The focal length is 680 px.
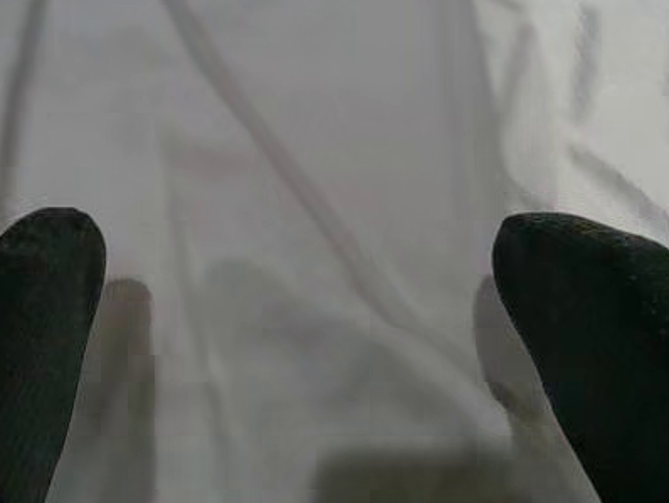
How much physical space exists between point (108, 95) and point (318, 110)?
0.05 m

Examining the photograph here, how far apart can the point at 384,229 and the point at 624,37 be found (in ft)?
0.24

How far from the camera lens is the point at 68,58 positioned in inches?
6.06

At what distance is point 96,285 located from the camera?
0.10 meters

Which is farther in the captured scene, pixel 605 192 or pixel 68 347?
pixel 605 192

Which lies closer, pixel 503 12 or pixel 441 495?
pixel 441 495

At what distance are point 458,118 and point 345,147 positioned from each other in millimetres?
27

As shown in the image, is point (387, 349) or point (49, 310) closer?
point (49, 310)

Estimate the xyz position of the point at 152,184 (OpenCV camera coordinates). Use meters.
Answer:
(-0.042, -0.015, 0.153)

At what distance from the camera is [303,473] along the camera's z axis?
13.3 cm

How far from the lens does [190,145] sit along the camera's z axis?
0.513ft

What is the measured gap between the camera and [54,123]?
15.0 cm

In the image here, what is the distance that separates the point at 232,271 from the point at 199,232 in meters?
0.01

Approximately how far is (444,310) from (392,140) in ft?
0.13

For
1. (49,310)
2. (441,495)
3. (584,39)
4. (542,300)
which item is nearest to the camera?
(49,310)

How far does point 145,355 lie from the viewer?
0.465 feet

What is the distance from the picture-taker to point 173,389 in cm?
14.0

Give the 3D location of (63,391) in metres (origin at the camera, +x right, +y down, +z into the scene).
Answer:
(-0.034, 0.017, 0.083)

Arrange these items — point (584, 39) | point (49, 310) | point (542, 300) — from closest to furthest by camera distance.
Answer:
point (49, 310)
point (542, 300)
point (584, 39)

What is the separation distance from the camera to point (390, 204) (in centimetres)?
15.0

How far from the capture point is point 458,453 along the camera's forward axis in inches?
5.18

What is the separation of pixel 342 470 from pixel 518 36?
107 mm

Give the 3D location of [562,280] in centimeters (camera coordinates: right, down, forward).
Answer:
(2.8, 0.3, 9.0)
